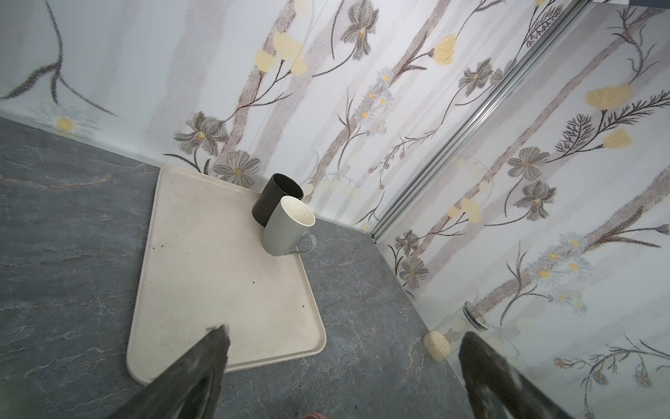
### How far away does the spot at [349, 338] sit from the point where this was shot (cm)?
46.1 cm from the camera.

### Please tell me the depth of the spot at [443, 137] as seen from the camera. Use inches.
It's about 33.1 in away.

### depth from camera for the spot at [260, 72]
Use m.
0.485 m.

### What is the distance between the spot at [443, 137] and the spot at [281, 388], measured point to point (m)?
They're about 0.830 m apart.

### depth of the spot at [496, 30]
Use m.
Its depth is about 0.663 m.

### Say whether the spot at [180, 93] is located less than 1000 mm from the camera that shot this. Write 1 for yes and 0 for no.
1

